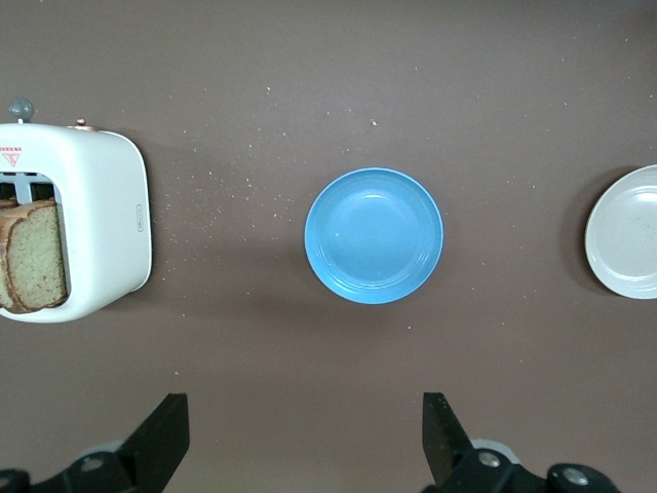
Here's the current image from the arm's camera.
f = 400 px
Please say which is farther from the gripper's fingertips: the slice seen at (33, 281) or the blue plate seen at (375, 223).
A: the blue plate
B: the slice
Answer: A: the blue plate
Tell me the move, in the camera's own directions (left/right, up/down, forward/back), that brings the toaster seen at (87, 166) to where the blue plate seen at (375, 223) is.
A: 33.3 cm left, then 5.2 cm down, then 14.7 cm forward
B: 33.3 cm left, then 5.2 cm up, then 14.7 cm forward
C: 33.3 cm right, then 5.2 cm down, then 14.7 cm forward
D: 33.3 cm right, then 5.2 cm up, then 14.7 cm forward
Answer: C: 33.3 cm right, then 5.2 cm down, then 14.7 cm forward
